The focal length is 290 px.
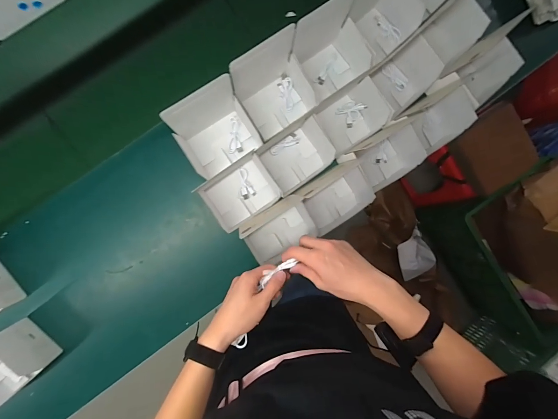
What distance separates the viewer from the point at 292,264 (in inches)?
19.32

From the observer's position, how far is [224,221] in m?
0.705

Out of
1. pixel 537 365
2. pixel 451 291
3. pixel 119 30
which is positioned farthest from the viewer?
pixel 451 291

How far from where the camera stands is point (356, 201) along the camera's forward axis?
0.738 m

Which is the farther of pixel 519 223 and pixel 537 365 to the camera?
pixel 537 365

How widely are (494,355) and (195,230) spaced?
1.619 m

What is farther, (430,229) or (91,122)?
(430,229)

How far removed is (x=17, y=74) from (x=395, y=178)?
95.4cm

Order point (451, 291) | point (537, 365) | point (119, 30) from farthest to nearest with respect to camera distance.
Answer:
point (451, 291) → point (537, 365) → point (119, 30)

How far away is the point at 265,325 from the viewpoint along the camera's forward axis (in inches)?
21.69

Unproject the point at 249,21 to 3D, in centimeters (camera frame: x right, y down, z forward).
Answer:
(-7.5, -48.6, 74.6)

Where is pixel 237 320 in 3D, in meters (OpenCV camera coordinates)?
(-0.062, 0.164, 0.428)

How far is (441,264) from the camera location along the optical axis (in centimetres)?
148.4

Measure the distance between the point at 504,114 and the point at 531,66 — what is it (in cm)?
29.4

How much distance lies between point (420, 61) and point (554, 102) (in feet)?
3.536

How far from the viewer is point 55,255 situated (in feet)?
2.300

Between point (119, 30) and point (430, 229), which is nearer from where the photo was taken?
point (119, 30)

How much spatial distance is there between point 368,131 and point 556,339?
134.0cm

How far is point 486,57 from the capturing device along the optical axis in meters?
0.684

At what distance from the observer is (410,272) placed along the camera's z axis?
4.368 ft

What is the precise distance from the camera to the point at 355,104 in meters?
0.713

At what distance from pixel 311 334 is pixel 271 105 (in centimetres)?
50.9

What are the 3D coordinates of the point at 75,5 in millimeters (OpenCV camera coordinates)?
(-486, -486, 688)
